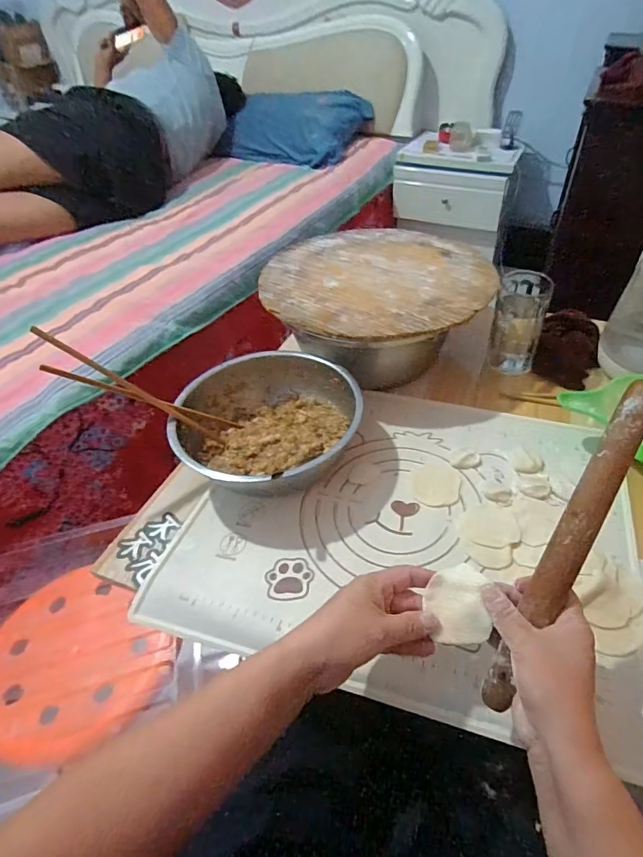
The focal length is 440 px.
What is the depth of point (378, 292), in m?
0.685
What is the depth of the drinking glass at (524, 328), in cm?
67.4
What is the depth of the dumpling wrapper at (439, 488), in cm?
55.3
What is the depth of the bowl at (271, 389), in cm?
57.8
